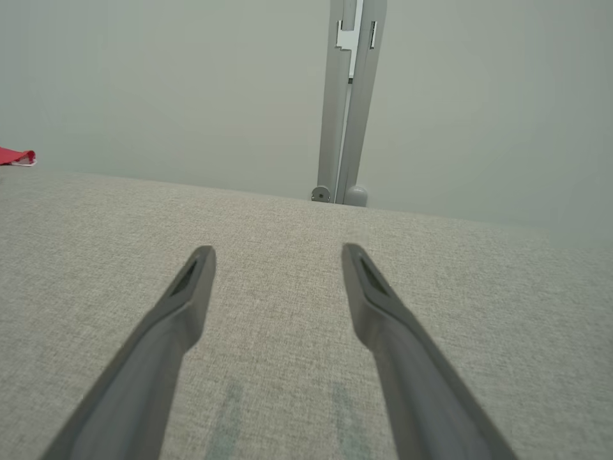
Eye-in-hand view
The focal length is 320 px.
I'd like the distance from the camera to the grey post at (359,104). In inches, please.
20.6 in
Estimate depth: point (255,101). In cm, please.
53.9 cm
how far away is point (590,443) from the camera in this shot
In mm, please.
143 mm
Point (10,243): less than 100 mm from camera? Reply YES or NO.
NO
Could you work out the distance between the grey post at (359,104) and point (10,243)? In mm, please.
490 mm
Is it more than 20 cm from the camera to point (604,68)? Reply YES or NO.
YES
